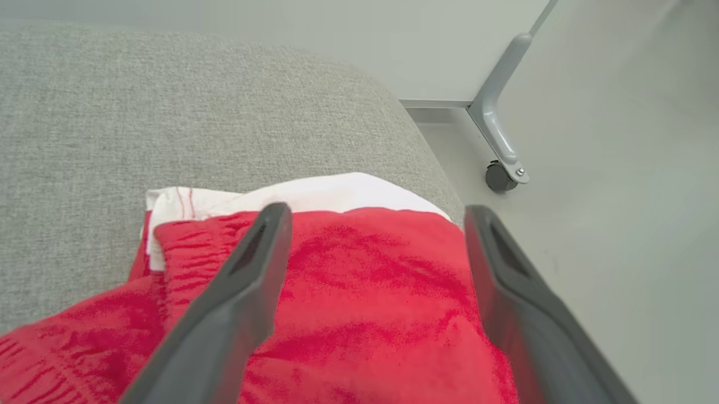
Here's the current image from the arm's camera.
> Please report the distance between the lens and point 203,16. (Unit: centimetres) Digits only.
54
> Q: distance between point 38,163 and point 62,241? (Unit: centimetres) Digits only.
4
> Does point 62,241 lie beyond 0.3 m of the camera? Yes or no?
No
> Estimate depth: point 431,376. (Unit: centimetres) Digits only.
16
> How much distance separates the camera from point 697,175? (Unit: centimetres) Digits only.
127
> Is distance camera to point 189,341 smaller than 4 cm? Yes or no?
No
